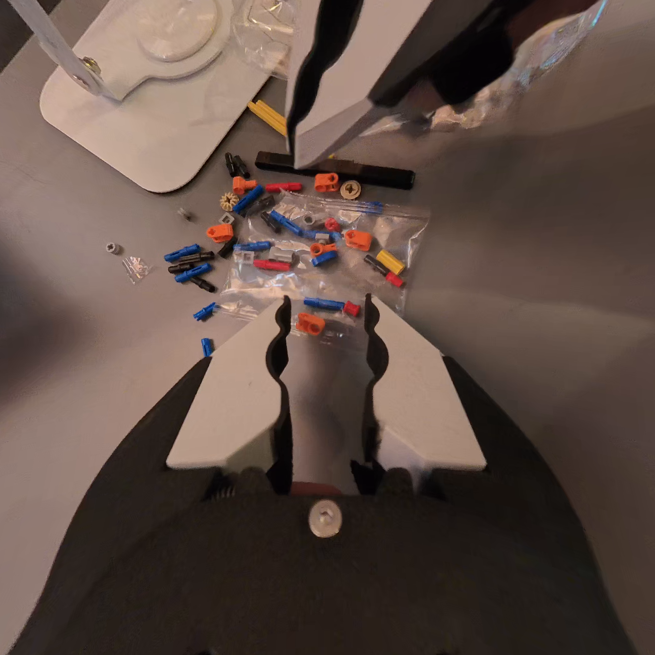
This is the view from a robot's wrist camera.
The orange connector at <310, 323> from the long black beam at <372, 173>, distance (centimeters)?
Roughly 9.9cm
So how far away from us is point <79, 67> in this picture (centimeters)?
Roughly 17.9cm
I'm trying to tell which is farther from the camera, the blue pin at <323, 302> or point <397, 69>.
The blue pin at <323, 302>
